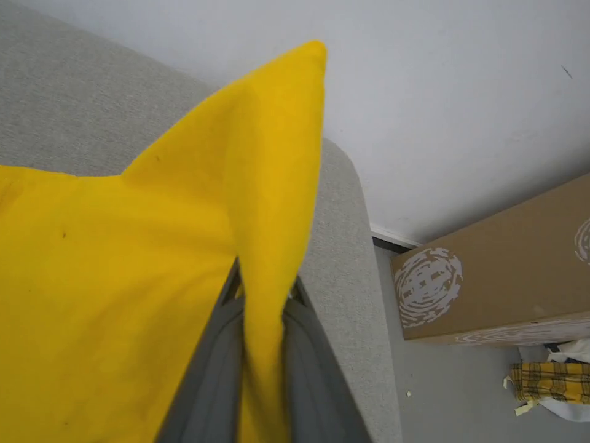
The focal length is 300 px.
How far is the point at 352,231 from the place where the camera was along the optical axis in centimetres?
38.7

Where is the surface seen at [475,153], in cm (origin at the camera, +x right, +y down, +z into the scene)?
(35.4, -13.4, 62.3)

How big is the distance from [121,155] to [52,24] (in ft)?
0.603

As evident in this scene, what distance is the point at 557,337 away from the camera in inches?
31.39

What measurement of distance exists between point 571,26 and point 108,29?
0.634 metres

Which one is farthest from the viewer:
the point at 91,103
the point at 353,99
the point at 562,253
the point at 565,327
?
the point at 565,327

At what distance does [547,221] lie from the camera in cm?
62.2

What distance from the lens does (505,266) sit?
66.6cm

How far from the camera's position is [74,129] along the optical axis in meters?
0.235

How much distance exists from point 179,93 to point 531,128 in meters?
0.606

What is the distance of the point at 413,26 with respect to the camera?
413mm

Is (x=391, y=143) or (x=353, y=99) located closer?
(x=353, y=99)

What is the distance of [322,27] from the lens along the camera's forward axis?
1.350 ft

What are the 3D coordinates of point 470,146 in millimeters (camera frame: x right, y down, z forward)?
(335, -143, 608)

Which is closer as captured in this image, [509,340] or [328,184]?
[328,184]

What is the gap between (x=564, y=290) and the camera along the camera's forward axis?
1.881ft

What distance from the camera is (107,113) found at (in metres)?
0.262

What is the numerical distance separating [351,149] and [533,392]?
870 mm

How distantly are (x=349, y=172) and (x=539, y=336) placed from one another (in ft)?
2.308

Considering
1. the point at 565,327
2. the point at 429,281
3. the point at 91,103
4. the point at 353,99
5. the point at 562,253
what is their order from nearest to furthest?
the point at 91,103, the point at 353,99, the point at 562,253, the point at 565,327, the point at 429,281

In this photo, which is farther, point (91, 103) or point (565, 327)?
point (565, 327)

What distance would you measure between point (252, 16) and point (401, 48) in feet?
0.701

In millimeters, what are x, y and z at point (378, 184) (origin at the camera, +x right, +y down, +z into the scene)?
(187, -84, 704)
